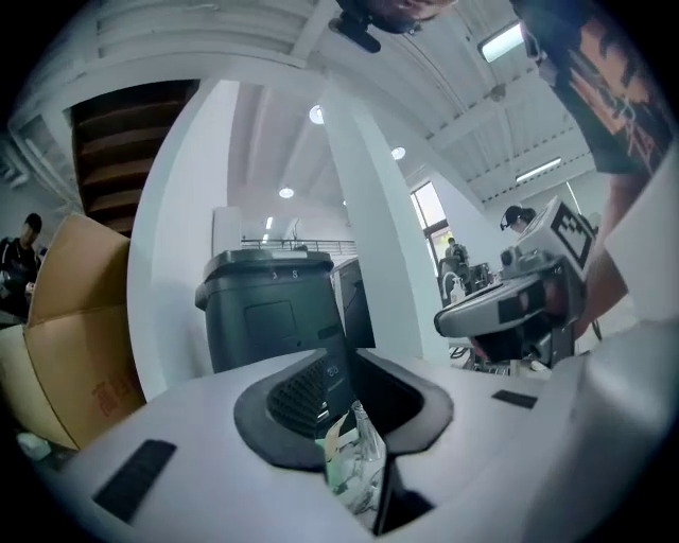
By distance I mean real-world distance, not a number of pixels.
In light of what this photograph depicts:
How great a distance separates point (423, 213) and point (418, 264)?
5.978 metres

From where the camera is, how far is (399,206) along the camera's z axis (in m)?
0.578

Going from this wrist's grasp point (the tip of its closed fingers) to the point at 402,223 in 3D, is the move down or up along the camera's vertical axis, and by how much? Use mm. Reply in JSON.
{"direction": "up", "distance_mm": 230}

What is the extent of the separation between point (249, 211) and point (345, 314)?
19.091 feet

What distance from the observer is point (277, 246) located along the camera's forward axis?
582.2 centimetres

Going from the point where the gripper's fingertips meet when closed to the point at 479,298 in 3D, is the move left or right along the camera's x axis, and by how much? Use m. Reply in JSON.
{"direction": "right", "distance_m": 0.120}

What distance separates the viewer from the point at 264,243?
221.25 inches

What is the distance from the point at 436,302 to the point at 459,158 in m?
3.058

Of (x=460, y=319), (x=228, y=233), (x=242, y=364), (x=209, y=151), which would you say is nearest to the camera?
(x=460, y=319)

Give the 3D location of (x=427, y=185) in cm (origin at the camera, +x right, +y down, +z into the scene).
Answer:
(320.9, -312.6, 500.3)

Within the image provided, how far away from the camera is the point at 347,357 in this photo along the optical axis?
2.128ft

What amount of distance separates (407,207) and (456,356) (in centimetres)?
147.8

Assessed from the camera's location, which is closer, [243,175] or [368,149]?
[368,149]

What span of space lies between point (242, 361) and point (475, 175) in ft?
14.722

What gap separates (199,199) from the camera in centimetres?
78.1

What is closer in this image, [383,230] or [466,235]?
[383,230]

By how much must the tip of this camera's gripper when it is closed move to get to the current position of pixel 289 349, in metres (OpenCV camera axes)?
(-0.174, 0.210, 0.381)

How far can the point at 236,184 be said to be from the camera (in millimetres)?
4340

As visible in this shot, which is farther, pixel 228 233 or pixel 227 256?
pixel 228 233

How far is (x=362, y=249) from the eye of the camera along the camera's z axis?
69.9 cm

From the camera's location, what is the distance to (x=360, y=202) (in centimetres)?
67.7

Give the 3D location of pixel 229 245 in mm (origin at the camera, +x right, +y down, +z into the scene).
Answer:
(-1003, -232, 1301)

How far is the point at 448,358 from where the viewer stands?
53.7 cm

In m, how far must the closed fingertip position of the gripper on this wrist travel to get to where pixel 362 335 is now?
0.887

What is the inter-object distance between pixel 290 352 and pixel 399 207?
662 millimetres

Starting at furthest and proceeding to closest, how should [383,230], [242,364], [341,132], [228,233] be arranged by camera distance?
[228,233]
[341,132]
[383,230]
[242,364]

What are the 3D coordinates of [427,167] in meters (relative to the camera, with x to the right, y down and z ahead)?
(2.937, -3.463, 4.399)
